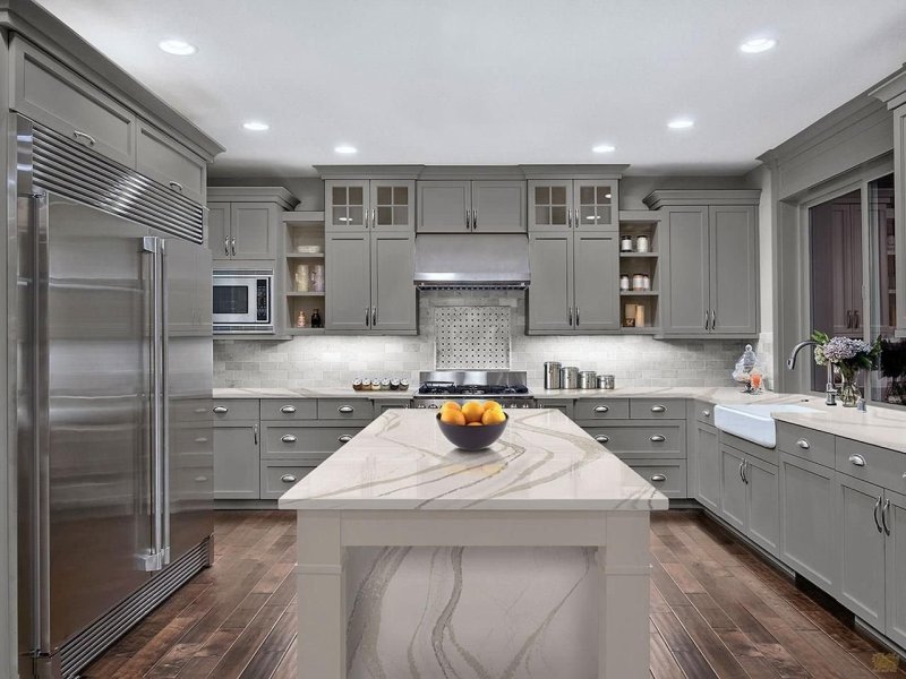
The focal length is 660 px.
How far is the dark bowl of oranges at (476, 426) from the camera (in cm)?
231.2
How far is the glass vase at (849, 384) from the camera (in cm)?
393.0
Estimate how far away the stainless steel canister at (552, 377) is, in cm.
547.7
